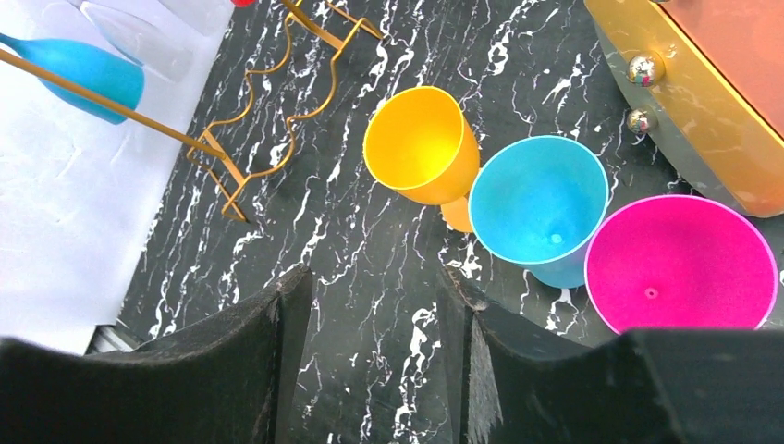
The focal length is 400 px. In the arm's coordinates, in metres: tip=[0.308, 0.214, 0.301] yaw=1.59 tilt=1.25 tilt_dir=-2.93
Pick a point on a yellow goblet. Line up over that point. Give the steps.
Yellow goblet: pixel (420, 152)
Where the gripper would land: (529, 325)
Error right in the image: about -0.057 m
Error up in the image: about 0.150 m
Image right, in the arm's axes = (cos(yaw), sin(yaw)) = (cos(1.59), sin(1.59)) = (-0.019, 1.000)
Image up, in the arm's axes = (-sin(yaw), cos(yaw)) = (-1.000, -0.019)
Move = error right * image right + error up * image up = -0.057 * (-0.019, 1.000) + 0.150 * (-1.000, -0.019) = (-0.149, -0.060) m
Target = tip + move = (0.308, 0.214) + (-0.149, -0.060) = (0.159, 0.154) m
Distance to move = sqrt((-0.149)^2 + (-0.060)^2) = 0.161 m
Lined up before the move (within 0.02 m)? 0.161 >= 0.02, so no
